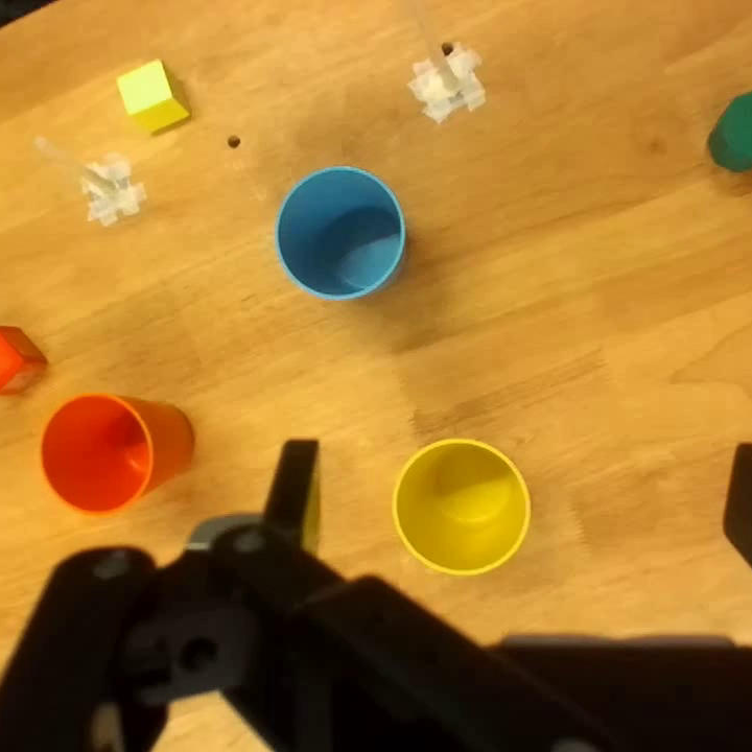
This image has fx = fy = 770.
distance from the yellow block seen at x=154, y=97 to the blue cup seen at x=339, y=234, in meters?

0.156 meters.

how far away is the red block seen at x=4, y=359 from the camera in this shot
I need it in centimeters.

54.3 centimeters.

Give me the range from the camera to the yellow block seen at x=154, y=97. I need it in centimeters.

51.9 centimeters.

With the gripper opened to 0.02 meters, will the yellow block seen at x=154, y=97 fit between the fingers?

No.

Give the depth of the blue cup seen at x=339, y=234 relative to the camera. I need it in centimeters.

52.4 centimeters.

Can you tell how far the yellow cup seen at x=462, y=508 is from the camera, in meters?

0.517 meters.

